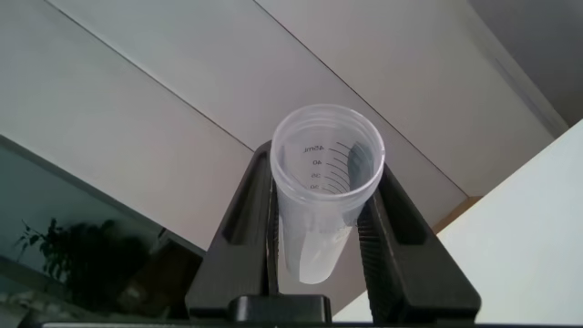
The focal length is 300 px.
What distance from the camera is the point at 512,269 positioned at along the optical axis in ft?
0.944

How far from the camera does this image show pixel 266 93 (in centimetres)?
102.9

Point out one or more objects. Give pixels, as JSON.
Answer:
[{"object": "clear graduated test tube", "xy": [319, 195]}]

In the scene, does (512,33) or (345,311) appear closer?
(345,311)

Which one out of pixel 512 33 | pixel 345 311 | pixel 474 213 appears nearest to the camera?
pixel 474 213

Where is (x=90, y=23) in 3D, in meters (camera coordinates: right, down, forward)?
(-0.614, -0.439, 0.915)

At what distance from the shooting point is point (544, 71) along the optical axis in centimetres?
92.5

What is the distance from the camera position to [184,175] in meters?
1.039

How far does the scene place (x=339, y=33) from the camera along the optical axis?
0.873 metres

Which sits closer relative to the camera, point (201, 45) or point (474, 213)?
point (474, 213)

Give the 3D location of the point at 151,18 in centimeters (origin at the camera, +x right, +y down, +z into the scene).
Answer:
(-43.5, -46.7, 94.4)

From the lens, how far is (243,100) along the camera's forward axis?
1028 mm

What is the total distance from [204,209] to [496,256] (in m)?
0.930

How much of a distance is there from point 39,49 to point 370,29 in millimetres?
996

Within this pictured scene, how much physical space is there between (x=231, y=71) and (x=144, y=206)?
0.556 metres

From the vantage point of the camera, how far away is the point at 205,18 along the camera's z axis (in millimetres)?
963

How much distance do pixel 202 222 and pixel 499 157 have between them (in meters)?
1.060

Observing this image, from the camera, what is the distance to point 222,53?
987 millimetres
